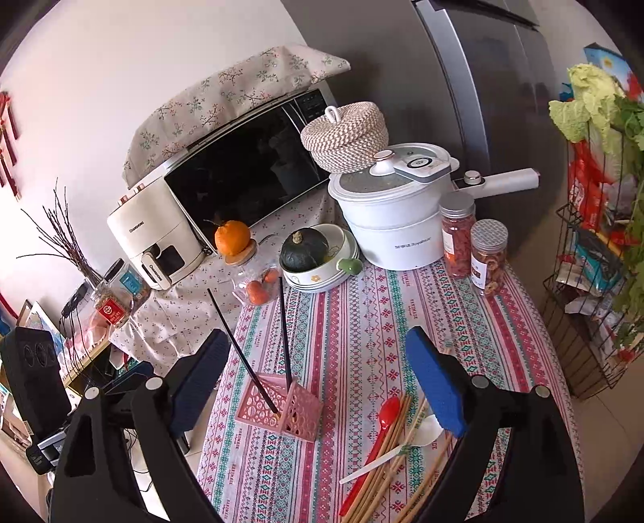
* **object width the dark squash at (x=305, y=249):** 95 mm.
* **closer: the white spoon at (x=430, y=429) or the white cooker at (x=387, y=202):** The white spoon.
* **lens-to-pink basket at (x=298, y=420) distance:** 275 mm.
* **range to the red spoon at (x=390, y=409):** 284 mm.
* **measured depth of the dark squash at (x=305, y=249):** 484 mm.
